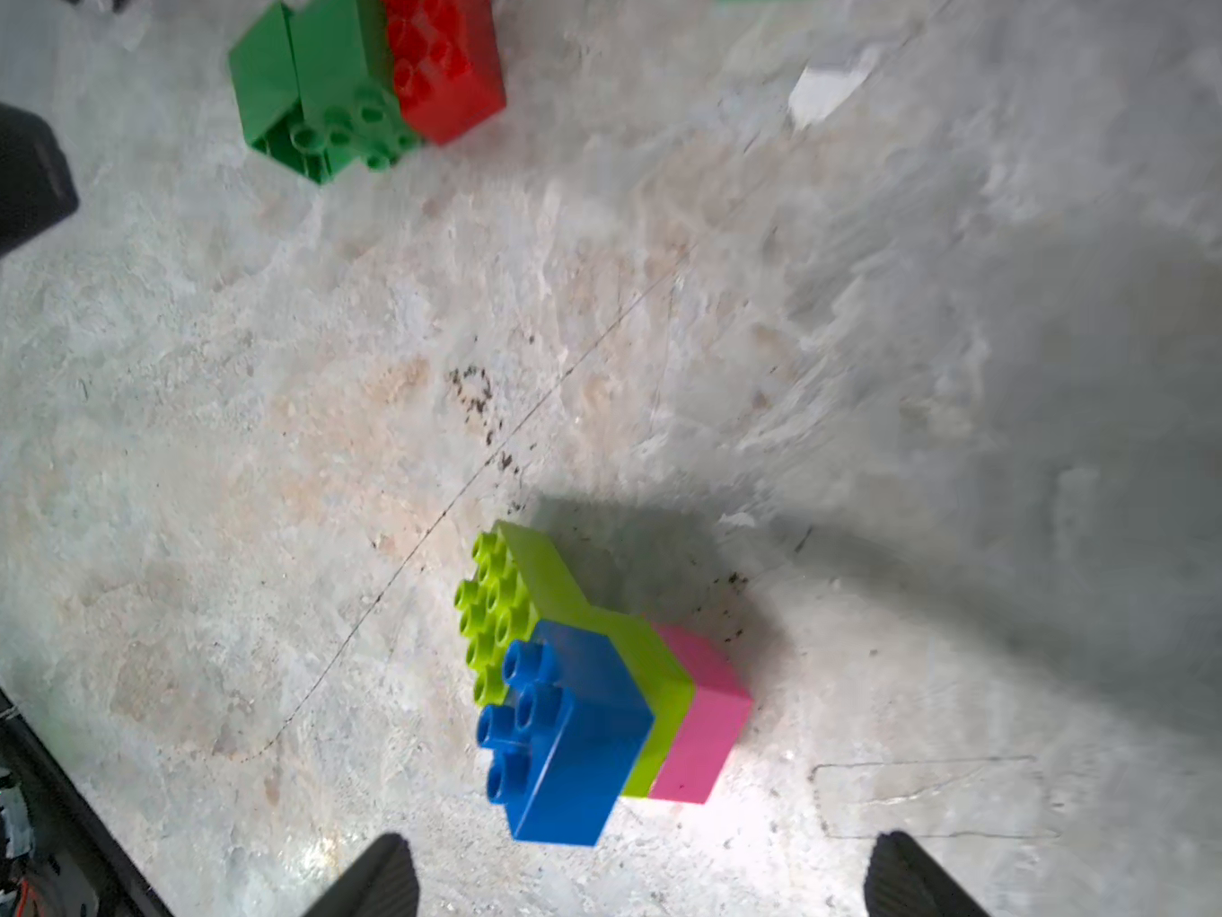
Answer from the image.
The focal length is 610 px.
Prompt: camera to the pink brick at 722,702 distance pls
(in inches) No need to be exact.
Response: Looks like 6 inches.

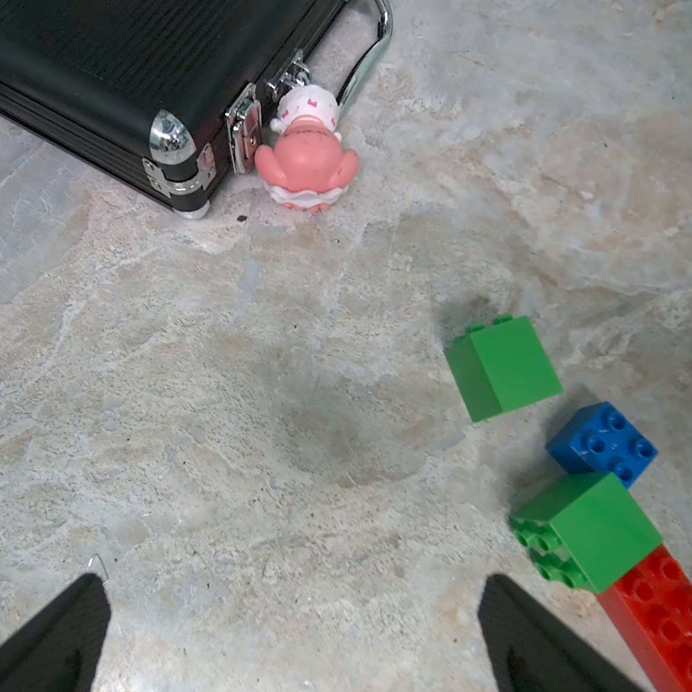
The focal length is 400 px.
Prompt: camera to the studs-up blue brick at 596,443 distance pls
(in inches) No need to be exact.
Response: Looks like 8 inches.

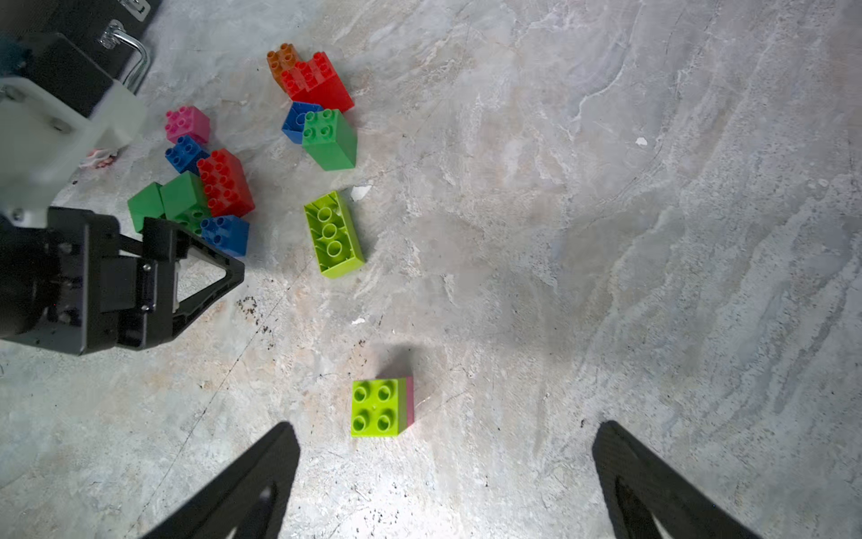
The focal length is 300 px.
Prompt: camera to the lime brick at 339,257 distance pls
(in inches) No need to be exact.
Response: Looks like 10 inches.

